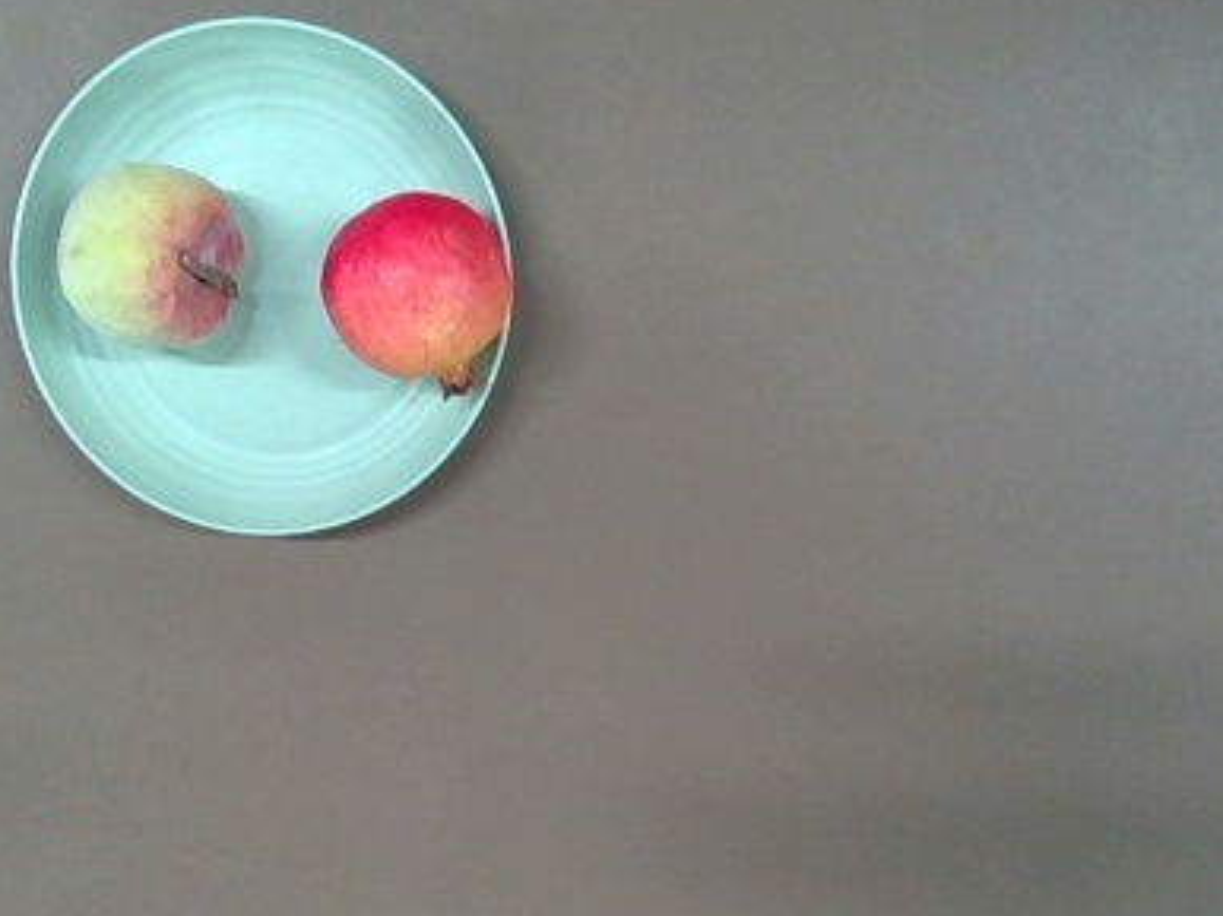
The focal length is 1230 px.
1. Which would be the incorrect pick if the instruction was 'take the one on the left in this view', the red pomegranate-like fruit seen at 416,283 or the yellow-pink peach seen at 150,251?
Options: the yellow-pink peach | the red pomegranate-like fruit
the red pomegranate-like fruit
2. Where would you grab the red pomegranate-like fruit seen at 416,283, its right or left side, to pull it in toward the middle of the image?
Options: right | left
right
